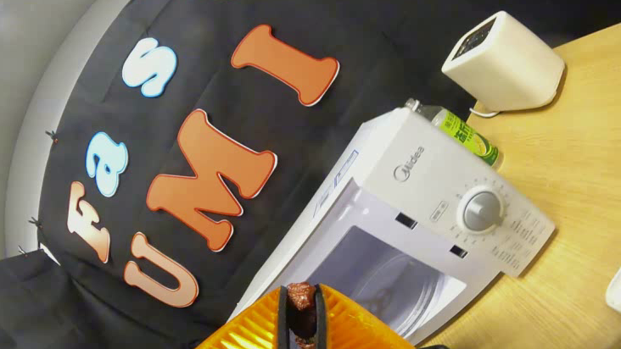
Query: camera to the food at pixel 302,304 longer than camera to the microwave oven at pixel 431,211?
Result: No
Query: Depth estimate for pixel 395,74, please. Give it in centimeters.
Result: 65 centimeters
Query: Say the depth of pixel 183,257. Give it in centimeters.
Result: 76 centimeters
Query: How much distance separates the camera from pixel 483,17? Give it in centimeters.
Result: 58 centimeters
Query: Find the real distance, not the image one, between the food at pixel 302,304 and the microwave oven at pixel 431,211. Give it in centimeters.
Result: 14 centimeters
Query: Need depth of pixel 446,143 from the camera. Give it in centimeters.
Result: 19 centimeters
